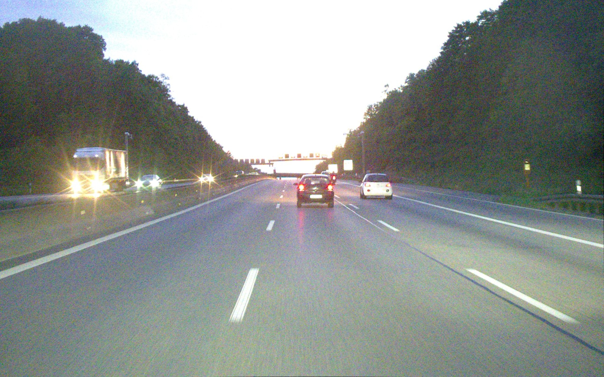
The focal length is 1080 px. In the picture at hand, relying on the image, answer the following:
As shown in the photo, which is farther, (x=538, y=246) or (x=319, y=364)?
(x=538, y=246)

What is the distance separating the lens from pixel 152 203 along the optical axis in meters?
36.7

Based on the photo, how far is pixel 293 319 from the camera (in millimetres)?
11250

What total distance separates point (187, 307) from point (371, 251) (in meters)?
9.24

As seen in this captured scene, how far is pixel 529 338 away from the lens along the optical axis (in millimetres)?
10163

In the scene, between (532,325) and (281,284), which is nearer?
(532,325)

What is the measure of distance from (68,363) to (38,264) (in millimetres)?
9256

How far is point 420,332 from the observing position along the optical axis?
10389 mm

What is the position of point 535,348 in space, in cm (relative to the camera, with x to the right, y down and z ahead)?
(208, 143, 951)

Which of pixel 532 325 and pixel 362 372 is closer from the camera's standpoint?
pixel 362 372

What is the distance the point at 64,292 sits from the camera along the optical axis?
1358 cm

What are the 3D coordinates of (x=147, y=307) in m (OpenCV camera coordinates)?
(-1.72, 1.38, 12.15)

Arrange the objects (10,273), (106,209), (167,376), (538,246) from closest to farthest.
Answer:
1. (167,376)
2. (10,273)
3. (538,246)
4. (106,209)

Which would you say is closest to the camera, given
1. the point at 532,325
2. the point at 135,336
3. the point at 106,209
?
the point at 135,336

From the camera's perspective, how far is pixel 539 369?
28.1 ft

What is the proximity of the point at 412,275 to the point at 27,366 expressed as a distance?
28.5 ft

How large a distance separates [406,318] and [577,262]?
8.10 meters

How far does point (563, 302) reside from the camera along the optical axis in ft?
42.6

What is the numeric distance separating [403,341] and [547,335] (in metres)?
1.52

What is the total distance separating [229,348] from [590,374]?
3.03 metres

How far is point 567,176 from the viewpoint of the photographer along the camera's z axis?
197 ft

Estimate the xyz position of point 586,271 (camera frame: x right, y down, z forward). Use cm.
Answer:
(458, 138, 1722)

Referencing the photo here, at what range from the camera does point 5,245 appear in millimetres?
18110
